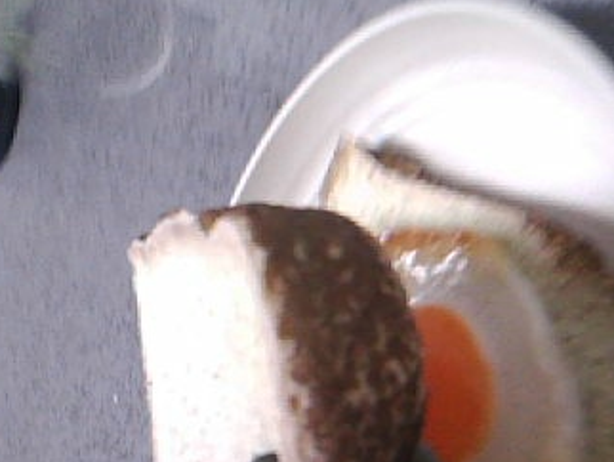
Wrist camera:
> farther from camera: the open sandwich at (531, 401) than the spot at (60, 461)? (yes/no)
No
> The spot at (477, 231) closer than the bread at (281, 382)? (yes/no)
No
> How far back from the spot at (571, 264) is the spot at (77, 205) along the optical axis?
34.6 cm
